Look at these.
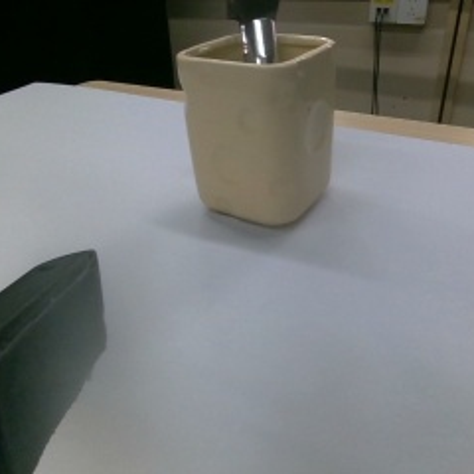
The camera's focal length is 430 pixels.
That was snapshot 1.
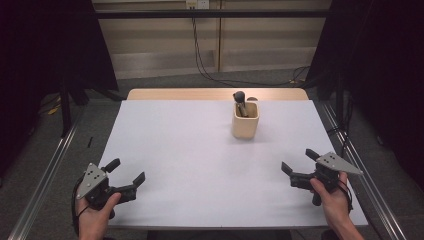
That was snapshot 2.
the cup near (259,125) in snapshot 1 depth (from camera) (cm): 24.5
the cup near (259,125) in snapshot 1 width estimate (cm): 9.5
